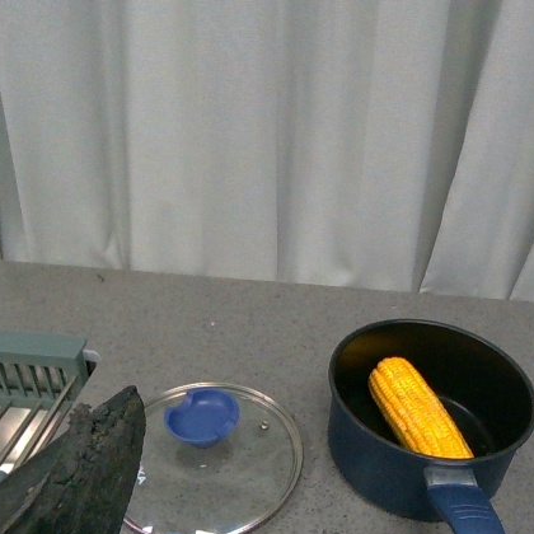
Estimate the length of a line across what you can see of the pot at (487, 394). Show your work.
True size ≈ 13.9 cm
Edge pixels: (334, 461), (508, 466)
Size in the image = √((508 - 334)² + (466 - 461)²) = 174 px
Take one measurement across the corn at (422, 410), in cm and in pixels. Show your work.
True size ≈ 4.8 cm
Edge pixels: (393, 431), (439, 400)
Size in the image = √((439 - 393)² + (431 - 400)²) = 55 px
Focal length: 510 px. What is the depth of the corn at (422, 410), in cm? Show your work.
Distance = focal length × true size / size in the image = 510 × 4.8 / 55 = 44.5 cm
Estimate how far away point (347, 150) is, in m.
0.61
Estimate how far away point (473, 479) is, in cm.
34.4
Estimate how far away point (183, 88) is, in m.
0.57
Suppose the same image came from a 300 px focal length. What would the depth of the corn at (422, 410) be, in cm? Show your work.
Distance = focal length × true size / size in the image = 300 × 4.8 / 55 = 26.2 cm
